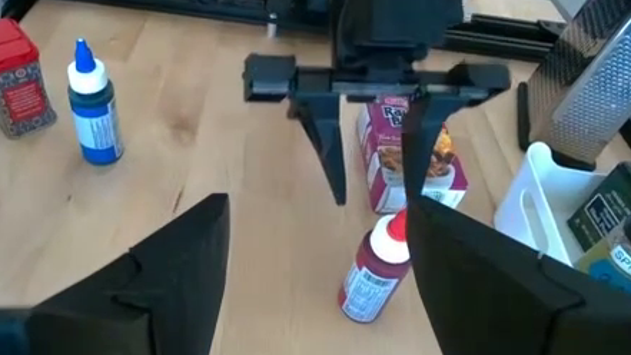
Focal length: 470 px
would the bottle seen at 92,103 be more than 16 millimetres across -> Yes
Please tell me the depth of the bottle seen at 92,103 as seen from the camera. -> Around 360 millimetres
